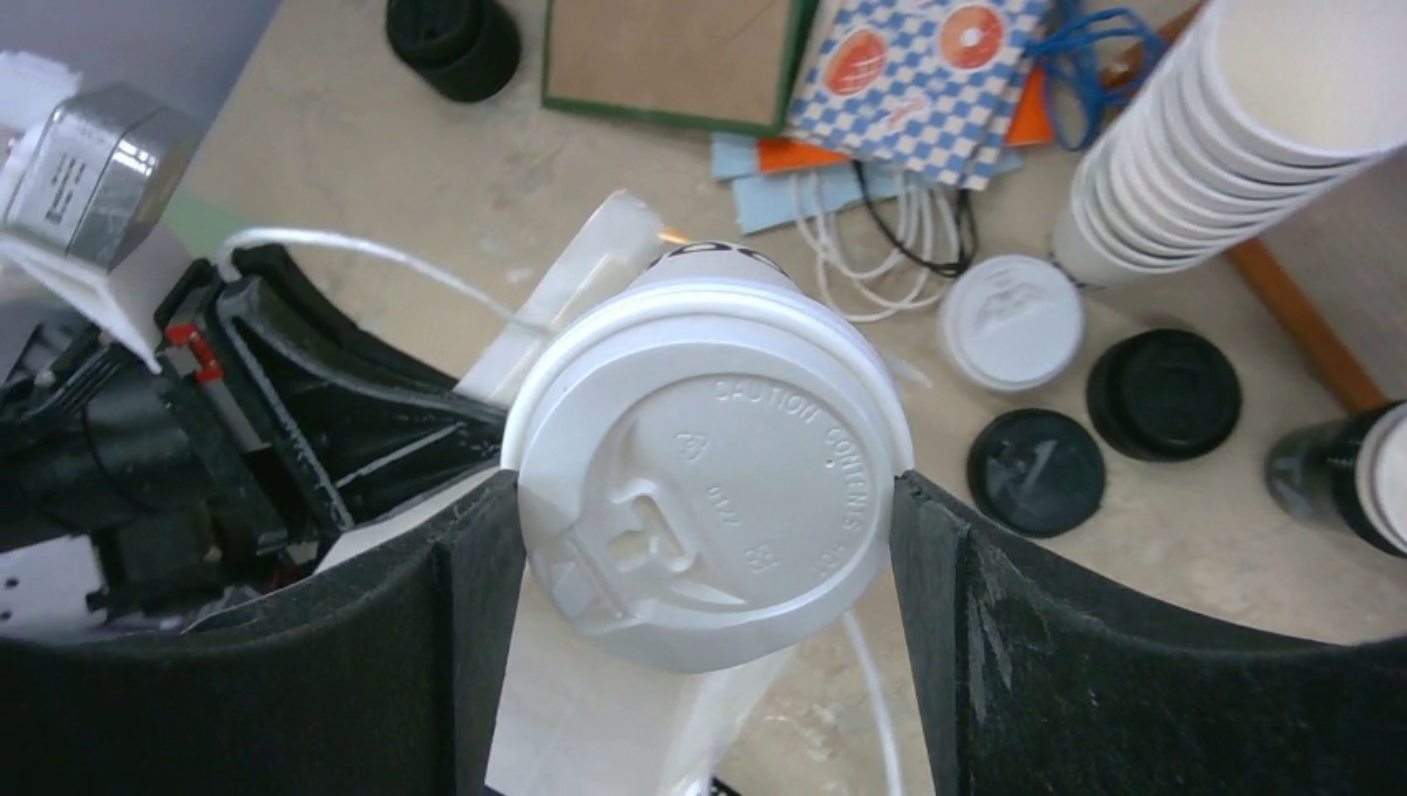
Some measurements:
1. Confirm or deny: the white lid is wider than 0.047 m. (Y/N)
Y
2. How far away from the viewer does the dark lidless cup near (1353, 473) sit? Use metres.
0.376 m
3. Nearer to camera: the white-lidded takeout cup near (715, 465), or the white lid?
The white-lidded takeout cup
